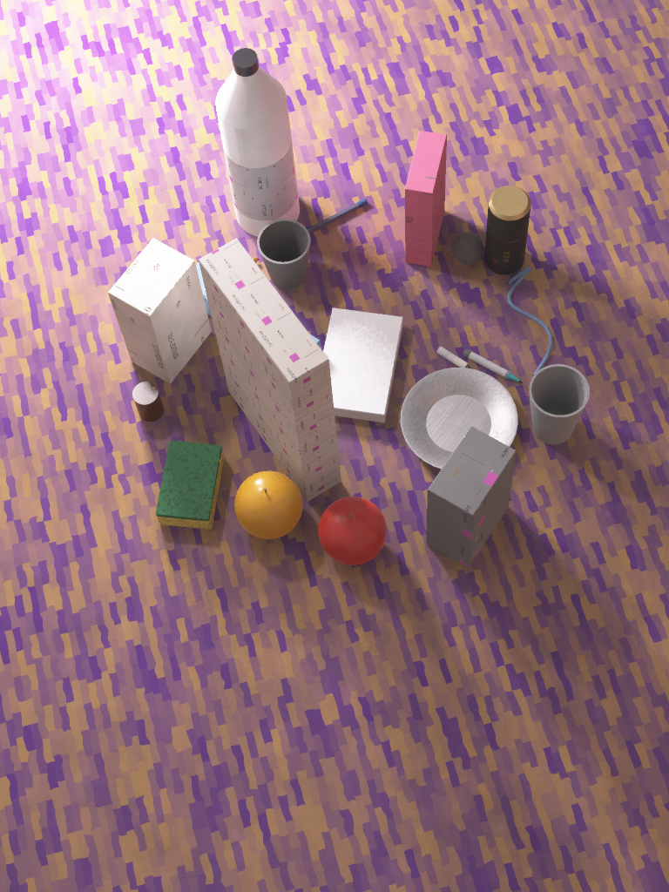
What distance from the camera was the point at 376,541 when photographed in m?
1.773

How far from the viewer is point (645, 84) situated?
6.959 feet

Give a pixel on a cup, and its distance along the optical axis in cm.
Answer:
[558,399], 187.8 cm

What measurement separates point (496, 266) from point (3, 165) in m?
0.708

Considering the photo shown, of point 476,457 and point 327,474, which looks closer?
point 476,457

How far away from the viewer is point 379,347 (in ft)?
6.326

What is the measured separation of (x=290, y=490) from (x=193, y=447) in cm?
15.0

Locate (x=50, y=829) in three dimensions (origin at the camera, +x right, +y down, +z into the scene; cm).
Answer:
(-32.1, 43.3, 169.7)

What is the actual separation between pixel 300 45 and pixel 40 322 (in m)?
0.570

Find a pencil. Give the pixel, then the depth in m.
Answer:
(338,215), 2.037 m

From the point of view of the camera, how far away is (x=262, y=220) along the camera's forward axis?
200.2 centimetres

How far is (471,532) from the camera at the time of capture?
171.5 cm

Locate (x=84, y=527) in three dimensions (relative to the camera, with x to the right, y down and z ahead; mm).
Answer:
(-310, 101, 1860)

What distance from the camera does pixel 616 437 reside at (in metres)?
1.880

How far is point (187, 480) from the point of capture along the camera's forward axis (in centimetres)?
184.7

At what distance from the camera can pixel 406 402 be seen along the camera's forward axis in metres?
1.896

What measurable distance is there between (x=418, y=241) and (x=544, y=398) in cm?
27.0

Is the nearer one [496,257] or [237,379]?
[237,379]

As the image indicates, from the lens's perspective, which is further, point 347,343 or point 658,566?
point 347,343
